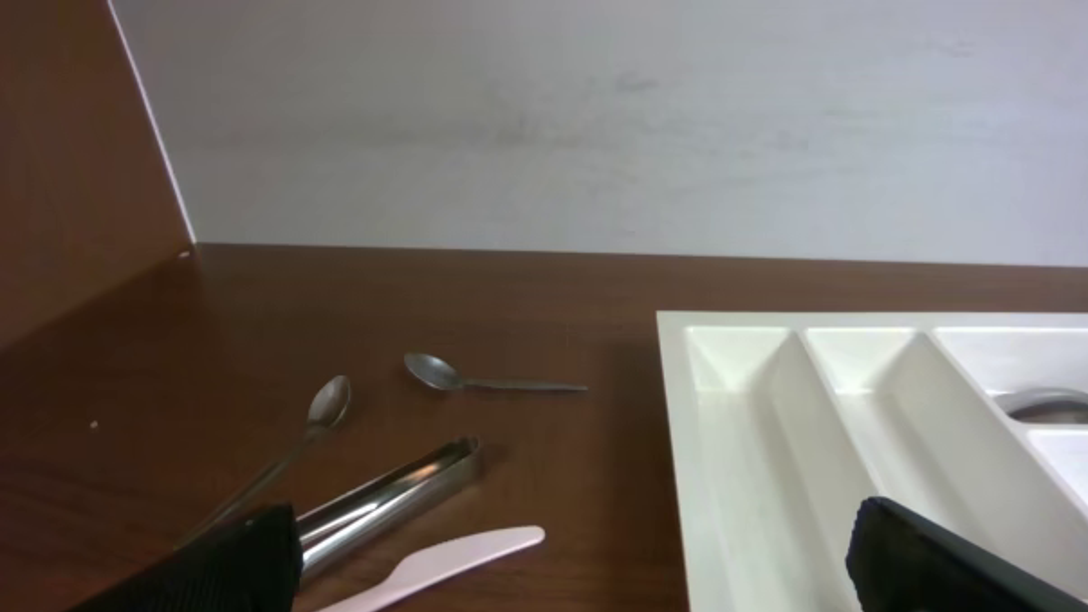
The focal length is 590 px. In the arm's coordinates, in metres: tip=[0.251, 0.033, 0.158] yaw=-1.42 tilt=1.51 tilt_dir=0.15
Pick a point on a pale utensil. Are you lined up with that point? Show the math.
Pale utensil: at (462, 553)
Where the gripper would land if lowered straight down: below the image
Gap right in the image ≈ -0.062 m
Gap up in the image ≈ 0.134 m
Image right, in the arm's axes = (cos(yaw), sin(yaw)) = (cos(-1.42), sin(-1.42)) = (0.150, -0.989)
Image up, in the arm's axes = (-sin(yaw), cos(yaw)) = (0.989, 0.150)
Move = gap right × image right + gap up × image up = -0.062 × (0.150, -0.989) + 0.134 × (0.989, 0.150) = (0.123, 0.081) m
Goal = tip + move = (0.251, 0.033) + (0.123, 0.081) = (0.374, 0.114) m
Distance to move = √(0.123² + 0.081²) = 0.147 m
Lined up (within 0.02 m)? 0.147 ≥ 0.02, so no
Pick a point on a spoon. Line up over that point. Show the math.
Spoon: at (426, 367)
Where the gripper would land if lowered straight down: below the image
Gap right in the image ≈ -0.112 m
Gap up in the image ≈ 0.286 m
Image right, in the arm's axes = (cos(yaw), sin(yaw)) = (cos(-1.42), sin(-1.42)) = (0.150, -0.989)
Image up, in the arm's axes = (-sin(yaw), cos(yaw)) = (0.989, 0.150)
Move = gap right × image right + gap up × image up = -0.112 × (0.150, -0.989) + 0.286 × (0.989, 0.150) = (0.266, 0.154) m
Goal = tip + move = (0.251, 0.033) + (0.266, 0.154) = (0.517, 0.187) m
Distance to move = √(0.266² + 0.154²) = 0.307 m
Lined up before the move (within 0.02 m)? 0.307 ≥ 0.02, so no
